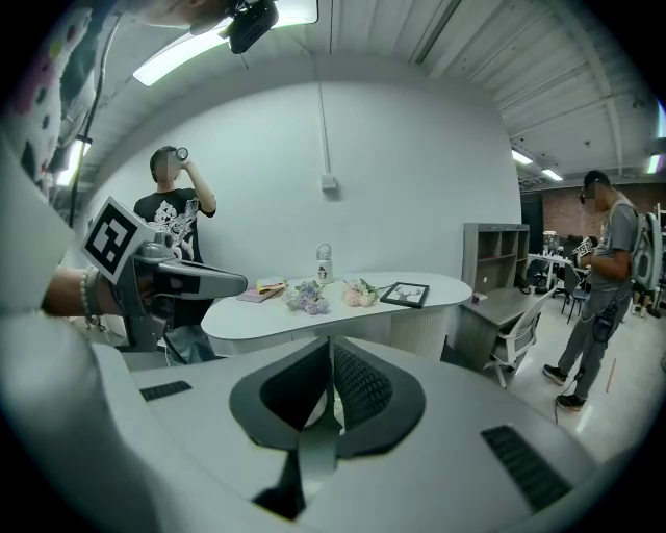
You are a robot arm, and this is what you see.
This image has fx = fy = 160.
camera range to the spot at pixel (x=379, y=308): 50.9 centimeters.
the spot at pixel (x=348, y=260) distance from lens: 97.2 centimeters.
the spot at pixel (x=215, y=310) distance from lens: 56.3 centimeters.
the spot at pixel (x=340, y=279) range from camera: 86.3 centimeters.
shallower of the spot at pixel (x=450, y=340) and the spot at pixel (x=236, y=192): The spot at pixel (x=236, y=192).
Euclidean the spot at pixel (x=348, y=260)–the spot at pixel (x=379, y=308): 49.7 centimeters.
